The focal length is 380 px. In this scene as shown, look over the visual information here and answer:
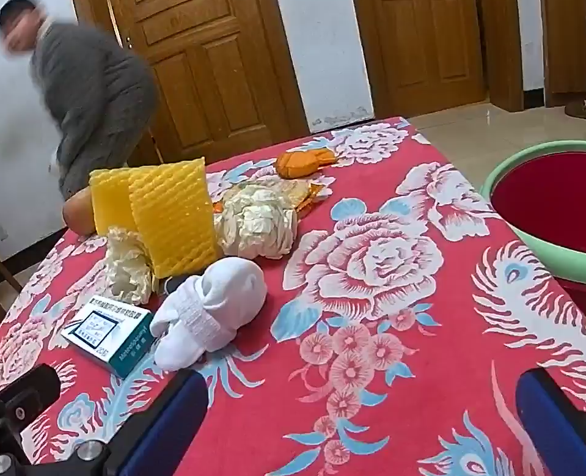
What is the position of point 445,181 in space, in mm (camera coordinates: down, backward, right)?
(-53, -318, 136)

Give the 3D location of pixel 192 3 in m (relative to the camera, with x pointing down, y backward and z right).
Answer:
(-1.261, -1.704, -0.597)

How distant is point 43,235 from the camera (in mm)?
2015

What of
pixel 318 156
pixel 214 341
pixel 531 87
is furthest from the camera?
pixel 531 87

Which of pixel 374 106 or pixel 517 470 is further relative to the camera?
pixel 374 106

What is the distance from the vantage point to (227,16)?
175.1 cm

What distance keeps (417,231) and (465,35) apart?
226.2cm

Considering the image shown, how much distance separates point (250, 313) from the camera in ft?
0.731

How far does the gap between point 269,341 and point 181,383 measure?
12.1 centimetres

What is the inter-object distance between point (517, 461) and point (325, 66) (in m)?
1.900

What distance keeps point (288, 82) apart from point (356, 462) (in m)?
1.864

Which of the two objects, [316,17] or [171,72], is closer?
[316,17]

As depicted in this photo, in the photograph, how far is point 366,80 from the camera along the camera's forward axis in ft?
5.947

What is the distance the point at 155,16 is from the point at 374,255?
2.104 metres

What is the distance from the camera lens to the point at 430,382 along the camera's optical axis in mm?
163

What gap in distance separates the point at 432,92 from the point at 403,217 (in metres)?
2.136

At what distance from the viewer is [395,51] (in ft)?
6.317

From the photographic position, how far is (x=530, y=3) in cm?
156.2

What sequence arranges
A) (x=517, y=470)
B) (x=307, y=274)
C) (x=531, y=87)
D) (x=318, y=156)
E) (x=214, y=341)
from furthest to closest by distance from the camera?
(x=531, y=87) → (x=318, y=156) → (x=307, y=274) → (x=214, y=341) → (x=517, y=470)

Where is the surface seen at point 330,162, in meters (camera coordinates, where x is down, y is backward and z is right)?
(-0.086, -0.416, 0.041)

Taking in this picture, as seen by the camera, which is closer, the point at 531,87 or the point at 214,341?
the point at 214,341

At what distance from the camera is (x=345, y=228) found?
298 mm

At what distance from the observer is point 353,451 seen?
0.146 metres
